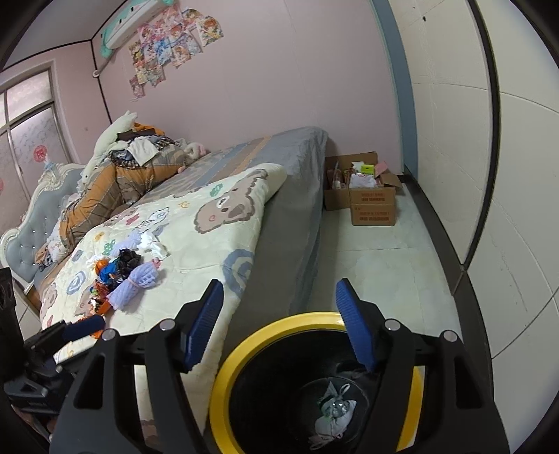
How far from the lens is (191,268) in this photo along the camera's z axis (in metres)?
0.385

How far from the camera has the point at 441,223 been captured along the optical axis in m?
0.849

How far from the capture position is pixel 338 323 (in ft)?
0.909

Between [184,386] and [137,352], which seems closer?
[137,352]

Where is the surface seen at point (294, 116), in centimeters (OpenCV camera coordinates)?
(10.7, -85.8, 151.5)

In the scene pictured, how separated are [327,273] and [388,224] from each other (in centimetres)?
51.9

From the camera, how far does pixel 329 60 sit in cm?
117.0

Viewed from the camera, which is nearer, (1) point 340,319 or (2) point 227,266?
(1) point 340,319

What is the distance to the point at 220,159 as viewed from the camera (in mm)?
1446

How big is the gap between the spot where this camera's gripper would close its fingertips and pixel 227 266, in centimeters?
24.6

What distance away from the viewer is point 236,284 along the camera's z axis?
347mm

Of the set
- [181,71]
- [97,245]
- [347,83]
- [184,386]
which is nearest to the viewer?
[184,386]

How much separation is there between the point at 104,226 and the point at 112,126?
1.202 m

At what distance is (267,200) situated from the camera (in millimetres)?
543

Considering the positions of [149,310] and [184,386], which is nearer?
[184,386]

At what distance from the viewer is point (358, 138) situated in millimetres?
1489

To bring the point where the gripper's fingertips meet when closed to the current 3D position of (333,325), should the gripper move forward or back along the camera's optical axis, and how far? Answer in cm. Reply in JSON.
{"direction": "forward", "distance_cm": 15.0}

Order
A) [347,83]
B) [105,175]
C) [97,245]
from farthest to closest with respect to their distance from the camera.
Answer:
1. [347,83]
2. [105,175]
3. [97,245]

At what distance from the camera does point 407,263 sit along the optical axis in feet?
3.107

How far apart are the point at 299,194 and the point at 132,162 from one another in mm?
1281

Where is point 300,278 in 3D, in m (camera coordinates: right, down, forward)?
(0.061, 0.161, 0.654)

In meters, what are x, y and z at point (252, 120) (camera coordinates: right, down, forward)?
(-0.235, -0.876, 1.606)

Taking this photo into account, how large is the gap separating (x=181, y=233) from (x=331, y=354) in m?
0.441

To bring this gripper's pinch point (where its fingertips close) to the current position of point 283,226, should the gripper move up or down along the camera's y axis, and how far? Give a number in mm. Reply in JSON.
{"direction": "up", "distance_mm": 37}

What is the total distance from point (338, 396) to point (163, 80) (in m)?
2.438

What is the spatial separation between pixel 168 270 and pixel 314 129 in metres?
1.321

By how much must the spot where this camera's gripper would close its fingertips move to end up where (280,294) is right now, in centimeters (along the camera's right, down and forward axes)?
(-0.2, 12.5, 36.8)
